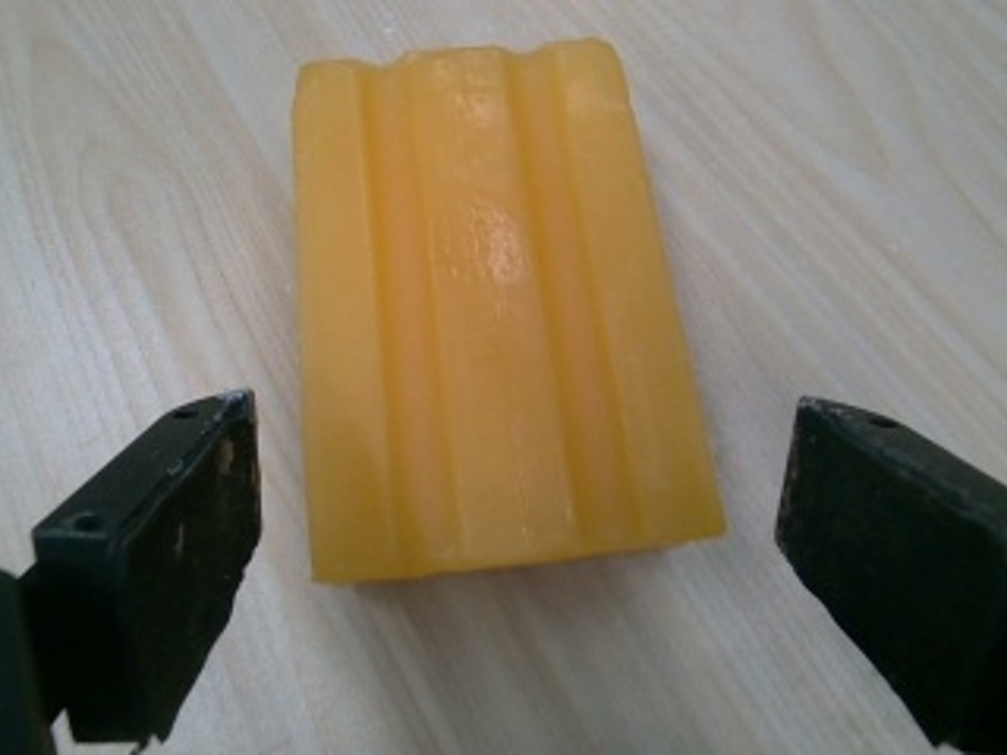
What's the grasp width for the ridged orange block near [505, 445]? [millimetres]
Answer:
Approximately 72 millimetres.
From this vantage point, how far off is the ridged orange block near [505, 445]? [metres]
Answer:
Approximately 0.123 metres.
